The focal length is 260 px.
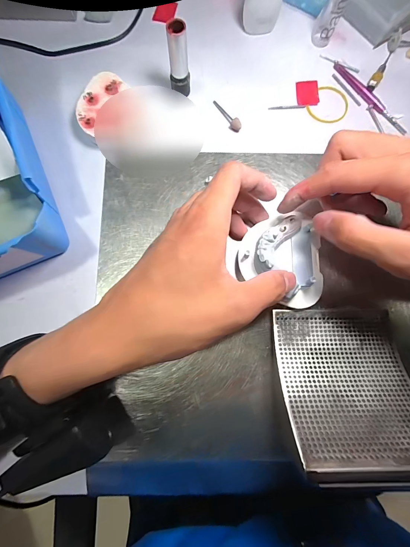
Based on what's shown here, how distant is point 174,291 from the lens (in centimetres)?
13.9

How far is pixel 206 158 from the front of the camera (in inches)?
9.60

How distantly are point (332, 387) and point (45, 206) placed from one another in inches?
10.06

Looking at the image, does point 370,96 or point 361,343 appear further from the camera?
point 370,96

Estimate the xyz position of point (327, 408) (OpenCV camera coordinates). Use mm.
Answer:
(86, 94, 179)

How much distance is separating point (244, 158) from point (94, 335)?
0.20m

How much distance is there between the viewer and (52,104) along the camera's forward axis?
25.0 centimetres

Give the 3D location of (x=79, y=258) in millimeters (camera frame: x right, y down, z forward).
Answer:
(-110, -13, 224)

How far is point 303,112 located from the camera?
256 mm

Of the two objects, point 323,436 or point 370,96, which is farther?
point 370,96

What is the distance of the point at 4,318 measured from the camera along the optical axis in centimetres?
21.6

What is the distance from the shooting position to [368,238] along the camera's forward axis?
15.1 centimetres

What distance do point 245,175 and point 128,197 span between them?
0.12m

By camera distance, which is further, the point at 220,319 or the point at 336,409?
the point at 336,409

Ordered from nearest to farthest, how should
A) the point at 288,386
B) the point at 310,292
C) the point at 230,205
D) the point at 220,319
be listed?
the point at 220,319 < the point at 230,205 < the point at 288,386 < the point at 310,292

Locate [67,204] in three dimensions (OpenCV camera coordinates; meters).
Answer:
(-0.124, -0.062, 0.231)

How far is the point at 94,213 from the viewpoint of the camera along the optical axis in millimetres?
232

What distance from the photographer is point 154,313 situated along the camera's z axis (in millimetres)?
135

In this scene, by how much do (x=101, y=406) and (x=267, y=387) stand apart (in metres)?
0.13

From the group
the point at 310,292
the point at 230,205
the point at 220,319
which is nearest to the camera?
the point at 220,319

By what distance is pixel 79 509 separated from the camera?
346mm

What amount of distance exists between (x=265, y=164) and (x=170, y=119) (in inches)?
4.00

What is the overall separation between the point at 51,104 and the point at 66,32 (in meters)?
0.09
